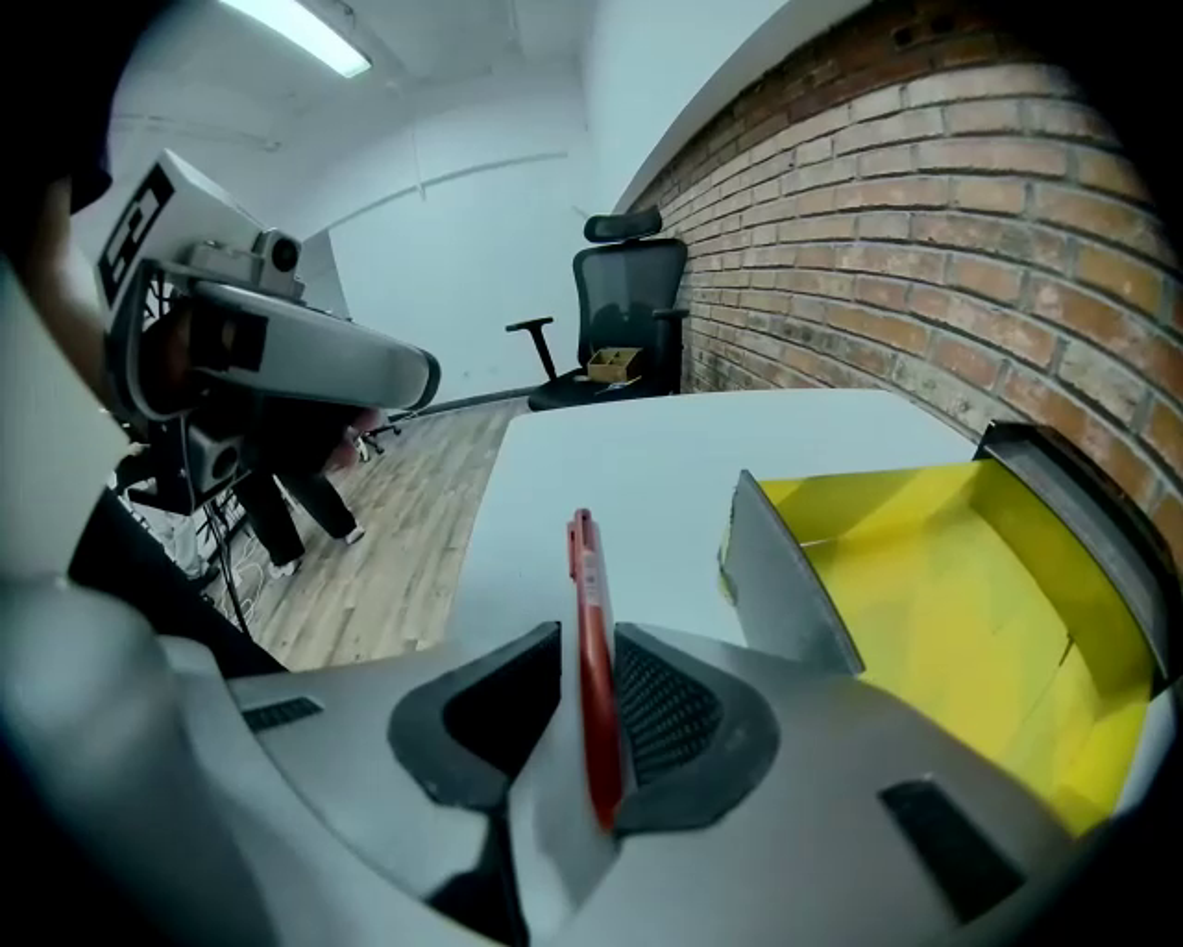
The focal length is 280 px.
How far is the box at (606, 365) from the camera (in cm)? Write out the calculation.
Actual size ≈ 21.1 cm
Edges: (588, 365), (638, 365)
Size in the image = 638 − 588 = 50 px
Distance from the camera = focal length × actual size / size in the image = 280 × 21.1 / 50 = 118.2 cm
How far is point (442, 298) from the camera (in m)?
1.995
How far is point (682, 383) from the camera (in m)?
1.305
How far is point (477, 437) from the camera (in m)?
2.041
